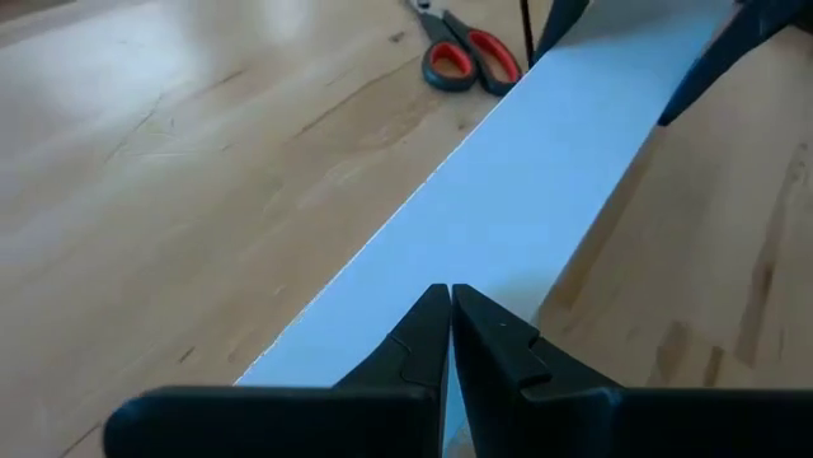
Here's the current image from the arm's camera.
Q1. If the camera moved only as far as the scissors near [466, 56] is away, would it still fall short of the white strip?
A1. no

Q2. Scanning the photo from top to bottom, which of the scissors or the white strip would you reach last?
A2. the white strip

